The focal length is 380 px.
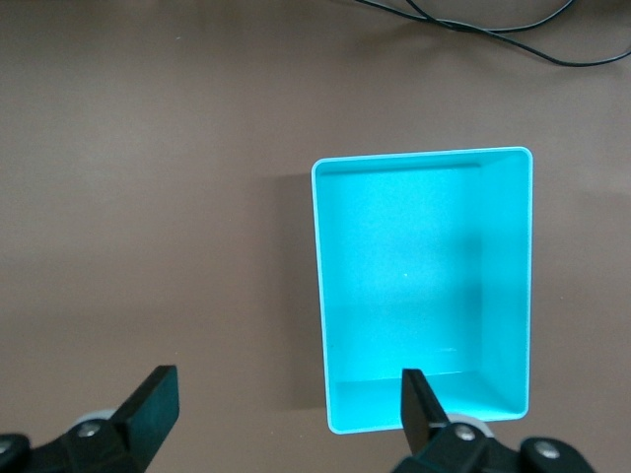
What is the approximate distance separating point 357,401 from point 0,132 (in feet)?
1.914

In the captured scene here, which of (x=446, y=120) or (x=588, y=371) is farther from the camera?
(x=588, y=371)

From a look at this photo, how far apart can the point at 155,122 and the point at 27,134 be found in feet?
0.549

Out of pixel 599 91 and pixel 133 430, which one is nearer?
pixel 133 430

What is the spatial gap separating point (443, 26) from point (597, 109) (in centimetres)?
23.9

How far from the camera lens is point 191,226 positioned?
513mm

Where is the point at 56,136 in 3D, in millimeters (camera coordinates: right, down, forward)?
(-341, -133, 494)

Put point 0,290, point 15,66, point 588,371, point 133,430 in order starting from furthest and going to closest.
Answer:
point 588,371, point 0,290, point 15,66, point 133,430

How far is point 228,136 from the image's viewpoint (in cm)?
50.0

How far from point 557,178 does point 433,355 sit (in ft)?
0.983

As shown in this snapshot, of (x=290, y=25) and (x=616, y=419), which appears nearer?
(x=290, y=25)

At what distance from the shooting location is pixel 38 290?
518mm

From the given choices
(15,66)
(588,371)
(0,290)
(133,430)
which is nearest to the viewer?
(133,430)

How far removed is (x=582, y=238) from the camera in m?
0.532

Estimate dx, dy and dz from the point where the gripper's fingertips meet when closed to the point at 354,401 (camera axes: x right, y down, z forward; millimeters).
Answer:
(59, 157, 339)

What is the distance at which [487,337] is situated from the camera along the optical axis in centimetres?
52.7

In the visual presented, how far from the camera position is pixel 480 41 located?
495 millimetres

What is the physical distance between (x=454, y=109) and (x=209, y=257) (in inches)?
15.09

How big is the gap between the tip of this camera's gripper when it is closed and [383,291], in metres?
0.382

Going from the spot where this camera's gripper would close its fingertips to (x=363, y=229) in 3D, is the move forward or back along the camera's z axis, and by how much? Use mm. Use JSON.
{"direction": "forward", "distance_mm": 357}

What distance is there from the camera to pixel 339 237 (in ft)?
1.708

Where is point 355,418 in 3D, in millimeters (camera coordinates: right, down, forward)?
(46, 223, 469)

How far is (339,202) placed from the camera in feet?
1.688

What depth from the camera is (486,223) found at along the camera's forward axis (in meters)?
0.512

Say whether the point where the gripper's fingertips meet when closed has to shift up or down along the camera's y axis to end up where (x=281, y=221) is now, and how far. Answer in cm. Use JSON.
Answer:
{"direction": "up", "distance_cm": 8.2}

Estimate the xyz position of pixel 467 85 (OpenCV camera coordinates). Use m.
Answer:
(0.198, -0.202, 0.501)

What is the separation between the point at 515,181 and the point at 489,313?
0.185m
